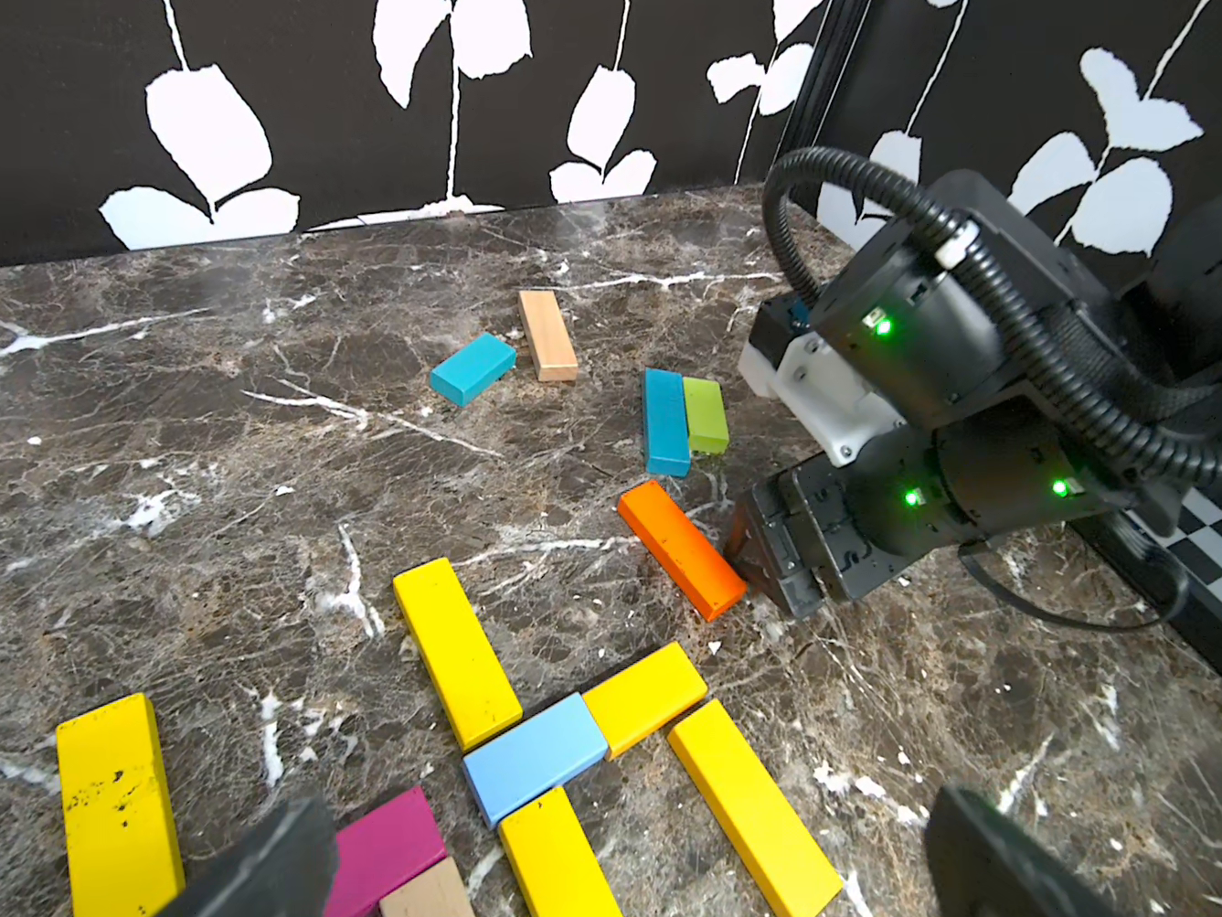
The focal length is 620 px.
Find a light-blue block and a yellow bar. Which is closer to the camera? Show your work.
Light-blue block: pixel (554, 747), depth ≈ 28.1 cm
Yellow bar: pixel (127, 872), depth ≈ 22.3 cm
Comparison: 22.3 < 28.1
Answer: yellow bar
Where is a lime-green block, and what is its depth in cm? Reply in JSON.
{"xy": [706, 415], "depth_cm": 45.5}
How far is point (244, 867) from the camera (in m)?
0.08
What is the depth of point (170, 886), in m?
0.22
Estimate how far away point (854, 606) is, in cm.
38.9
